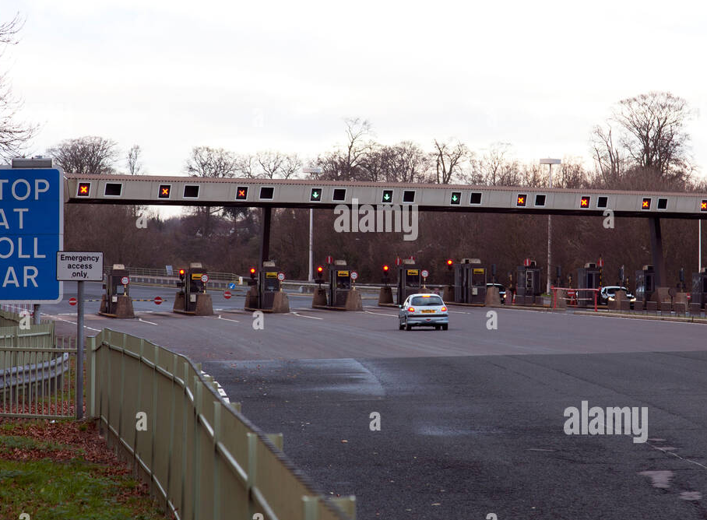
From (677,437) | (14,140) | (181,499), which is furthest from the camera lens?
(14,140)

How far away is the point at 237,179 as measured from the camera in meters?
54.5

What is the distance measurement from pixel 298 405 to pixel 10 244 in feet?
18.6

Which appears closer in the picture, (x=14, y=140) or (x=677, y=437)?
(x=677, y=437)

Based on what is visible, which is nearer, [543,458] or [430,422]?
[543,458]

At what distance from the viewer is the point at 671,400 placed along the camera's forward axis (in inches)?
720

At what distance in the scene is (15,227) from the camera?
49.1ft

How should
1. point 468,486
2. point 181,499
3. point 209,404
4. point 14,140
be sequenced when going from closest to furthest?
1. point 209,404
2. point 181,499
3. point 468,486
4. point 14,140

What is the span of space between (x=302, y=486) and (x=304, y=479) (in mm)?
303

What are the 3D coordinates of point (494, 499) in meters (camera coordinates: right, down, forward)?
(1.40, 2.37, 10.40)

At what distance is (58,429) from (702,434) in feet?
30.2

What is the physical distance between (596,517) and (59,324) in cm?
3882

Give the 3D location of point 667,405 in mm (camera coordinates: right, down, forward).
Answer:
(5267, 2448, 17572)

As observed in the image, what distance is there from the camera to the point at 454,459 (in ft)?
41.6

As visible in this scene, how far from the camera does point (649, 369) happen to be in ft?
78.9

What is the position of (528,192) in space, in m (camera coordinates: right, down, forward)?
(9.42, -3.63, 56.58)

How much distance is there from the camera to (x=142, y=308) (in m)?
65.8

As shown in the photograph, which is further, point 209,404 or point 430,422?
point 430,422

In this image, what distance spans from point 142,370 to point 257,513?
6.85 m

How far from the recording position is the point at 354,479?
1145 cm

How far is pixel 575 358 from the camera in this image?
89.6 feet

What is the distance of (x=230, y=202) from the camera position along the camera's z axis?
180ft

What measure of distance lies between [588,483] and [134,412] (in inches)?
200
